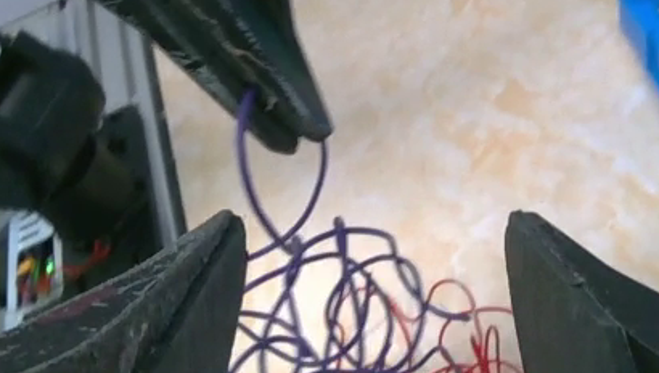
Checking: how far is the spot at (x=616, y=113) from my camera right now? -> 17 inches
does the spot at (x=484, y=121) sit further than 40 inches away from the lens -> no
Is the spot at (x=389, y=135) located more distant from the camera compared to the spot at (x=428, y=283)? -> yes
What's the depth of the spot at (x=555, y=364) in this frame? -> 4 inches
